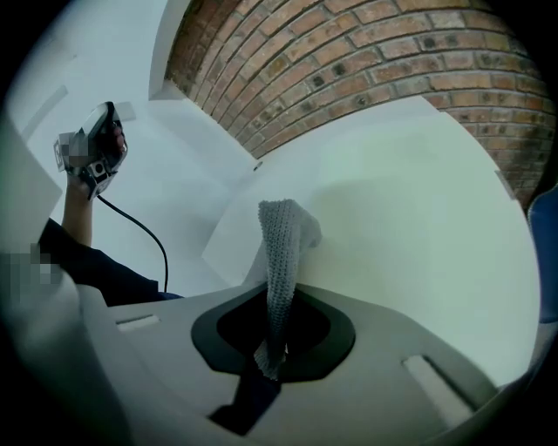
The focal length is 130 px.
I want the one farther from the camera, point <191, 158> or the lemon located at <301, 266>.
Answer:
not in view
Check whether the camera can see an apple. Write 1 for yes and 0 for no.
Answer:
0
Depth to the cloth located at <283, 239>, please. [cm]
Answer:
8.3 centimeters
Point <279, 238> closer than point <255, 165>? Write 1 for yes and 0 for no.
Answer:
1
